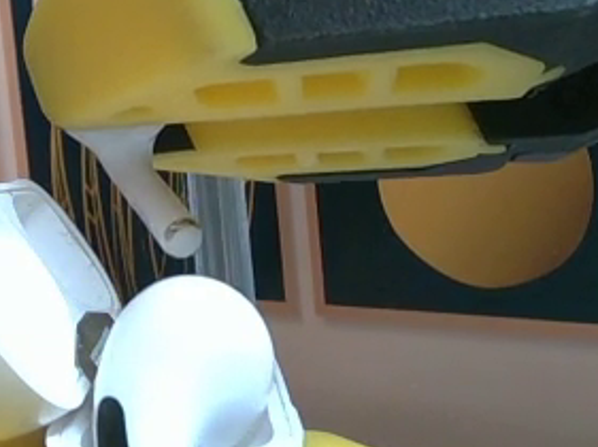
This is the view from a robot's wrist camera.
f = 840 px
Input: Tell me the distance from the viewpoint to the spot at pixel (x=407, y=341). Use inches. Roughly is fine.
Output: 31
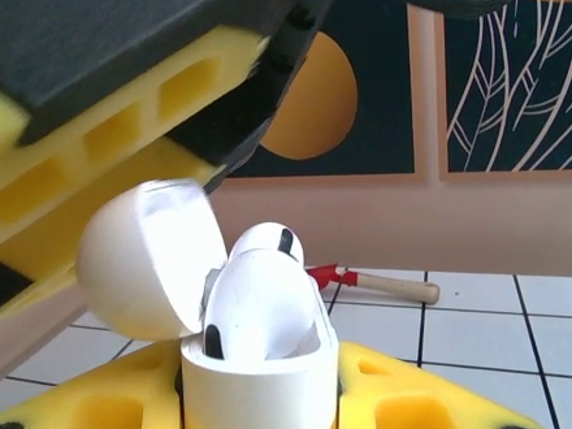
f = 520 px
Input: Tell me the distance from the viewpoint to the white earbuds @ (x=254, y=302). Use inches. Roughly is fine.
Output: 3
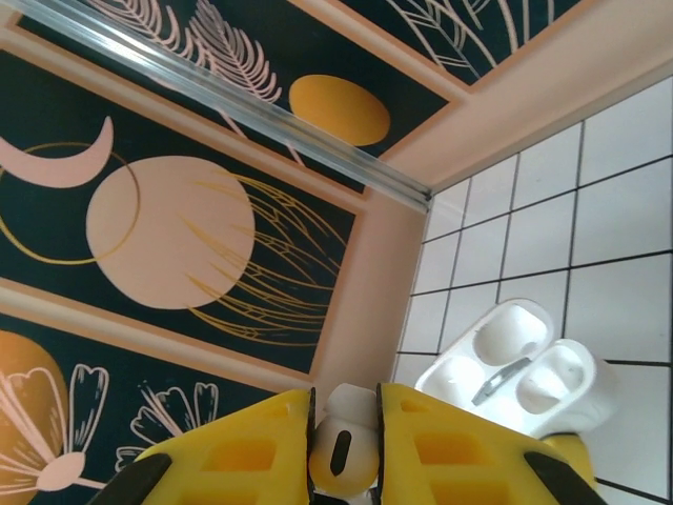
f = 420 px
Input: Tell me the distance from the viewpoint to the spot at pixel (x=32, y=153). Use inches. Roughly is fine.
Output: 23
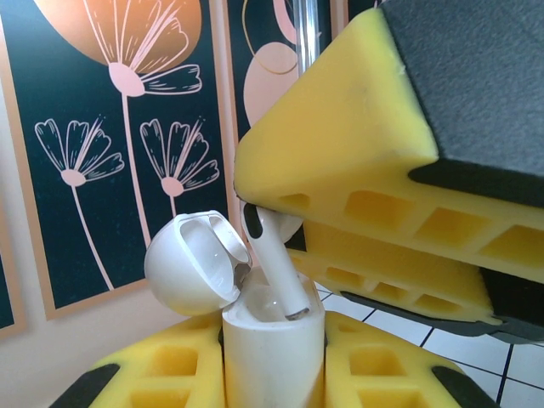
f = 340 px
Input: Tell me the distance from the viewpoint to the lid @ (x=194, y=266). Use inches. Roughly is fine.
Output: 3
